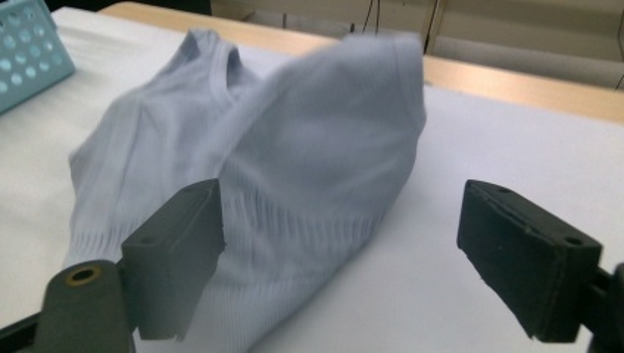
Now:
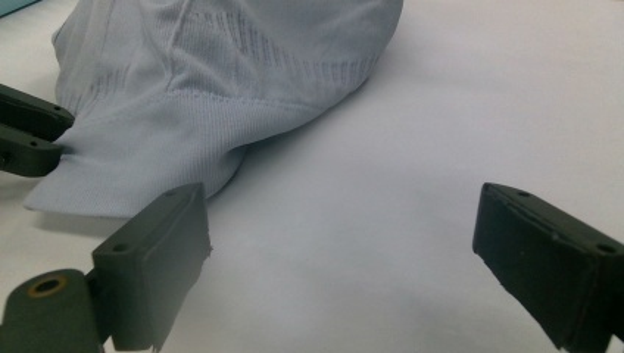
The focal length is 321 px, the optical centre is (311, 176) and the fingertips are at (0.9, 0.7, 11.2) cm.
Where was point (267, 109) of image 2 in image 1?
[281, 293]
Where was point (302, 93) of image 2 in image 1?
[315, 263]
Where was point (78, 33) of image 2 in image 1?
[96, 161]
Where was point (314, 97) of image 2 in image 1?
[326, 265]
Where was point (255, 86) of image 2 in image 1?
[270, 266]
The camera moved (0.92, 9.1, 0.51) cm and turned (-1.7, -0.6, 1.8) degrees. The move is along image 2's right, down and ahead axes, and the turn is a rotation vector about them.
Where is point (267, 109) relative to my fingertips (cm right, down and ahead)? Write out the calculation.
Same point in image 1: (281, 293)
Lens distortion: small
Without the rotation = (281, 293) rotated by (1.7, 0.6, -1.8) degrees = (288, 283)
Shift in y = 283 - 109 = 174 px
Pixels from centre = 283 - 176 = 107 px
Depth = (focal length * move down - pixels from centre * move ahead) / shift = (321 * 9.1 - 107 * 0.51) / 174 = (2921.1 - 54.57) / 174 = 2866.53 / 174 = 16.5 cm
Right of the camera = (x - centre x) * depth / focal length = (267 - 311) * 16.5 / 321 = -2.3 cm
Down from the camera = (y - centre y) * depth / focal length = (109 - 176) * 16.5 / 321 = -3.4 cm
Offset = (right, down, depth) - fingertips = (-2.3, -3.4, 16.5) - (0.9, 0.7, 11.2) = (-3.2, -4.1, 5.3) cm
Between the fingers? no
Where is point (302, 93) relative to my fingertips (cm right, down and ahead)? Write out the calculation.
Same point in image 1: (315, 263)
Lens distortion: small
Without the rotation = (315, 263) rotated by (1.7, 0.6, -1.8) degrees = (321, 253)
Shift in y = 253 - 93 = 160 px
Pixels from centre = 253 - 176 = 77 px
Depth = (focal length * move down - pixels from centre * move ahead) / shift = (321 * 9.1 - 77 * 0.51) / 160 = (2921.1 - 39.27) / 160 = 2881.83 / 160 = 18.0 cm
Right of the camera = (x - centre x) * depth / focal length = (302 - 311) * 18.0 / 321 = -0.5 cm
Down from the camera = (y - centre y) * depth / focal length = (93 - 176) * 18.0 / 321 = -4.7 cm
Offset = (right, down, depth) - fingertips = (-0.5, -4.7, 18.0) - (0.9, 0.7, 11.2) = (-1.4, -5.4, 6.8) cm
Between the fingers? no
